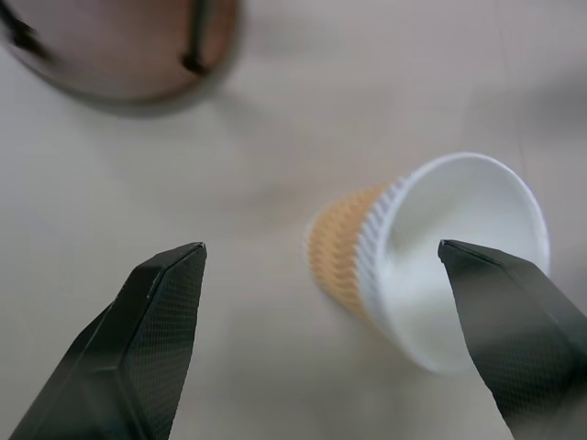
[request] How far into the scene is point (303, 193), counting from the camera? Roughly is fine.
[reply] 0.20 m
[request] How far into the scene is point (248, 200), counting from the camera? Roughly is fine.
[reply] 0.19 m
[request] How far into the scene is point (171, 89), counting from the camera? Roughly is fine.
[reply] 0.17 m
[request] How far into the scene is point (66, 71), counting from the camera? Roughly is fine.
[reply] 0.15 m
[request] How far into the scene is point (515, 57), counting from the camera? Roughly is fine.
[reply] 0.26 m
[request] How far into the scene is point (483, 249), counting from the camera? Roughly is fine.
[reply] 0.09 m
